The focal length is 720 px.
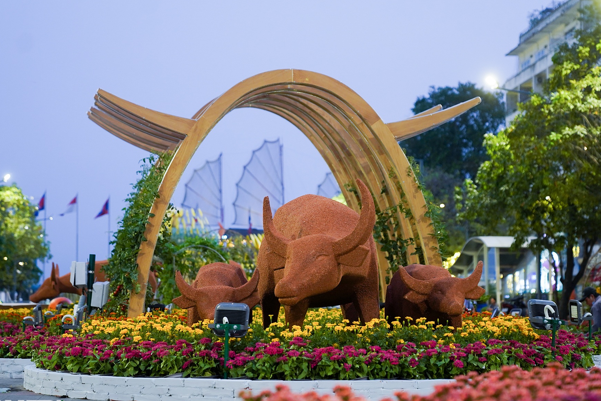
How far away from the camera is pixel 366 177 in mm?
15971

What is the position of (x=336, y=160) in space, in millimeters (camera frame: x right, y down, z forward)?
(824, -931, 16651)

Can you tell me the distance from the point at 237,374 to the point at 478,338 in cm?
331

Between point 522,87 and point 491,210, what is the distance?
80.5 feet

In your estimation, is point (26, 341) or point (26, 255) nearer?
point (26, 341)

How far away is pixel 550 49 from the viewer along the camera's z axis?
139 feet

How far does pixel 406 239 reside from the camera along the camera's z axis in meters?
15.2

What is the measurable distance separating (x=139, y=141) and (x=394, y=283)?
247 inches

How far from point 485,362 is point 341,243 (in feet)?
7.60

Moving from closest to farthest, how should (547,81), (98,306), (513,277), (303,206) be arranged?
1. (303,206)
2. (98,306)
3. (547,81)
4. (513,277)

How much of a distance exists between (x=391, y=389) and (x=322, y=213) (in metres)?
3.14

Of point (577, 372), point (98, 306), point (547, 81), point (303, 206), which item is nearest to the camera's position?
point (577, 372)

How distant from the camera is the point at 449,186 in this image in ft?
162

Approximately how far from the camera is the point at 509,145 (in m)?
21.6

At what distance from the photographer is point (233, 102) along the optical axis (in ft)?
44.2

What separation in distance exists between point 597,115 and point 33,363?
15632 mm

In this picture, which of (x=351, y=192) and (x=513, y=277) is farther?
(x=513, y=277)

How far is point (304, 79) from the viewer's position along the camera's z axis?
14.0 meters

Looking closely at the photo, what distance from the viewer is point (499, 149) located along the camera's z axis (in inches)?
963

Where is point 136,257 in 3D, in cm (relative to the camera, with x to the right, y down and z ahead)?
(-300, 105, 1327)

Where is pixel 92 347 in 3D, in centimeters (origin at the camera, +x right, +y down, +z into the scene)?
(-270, 191, 943)

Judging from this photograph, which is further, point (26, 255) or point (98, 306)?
point (26, 255)

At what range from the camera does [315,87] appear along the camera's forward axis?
14.1 metres
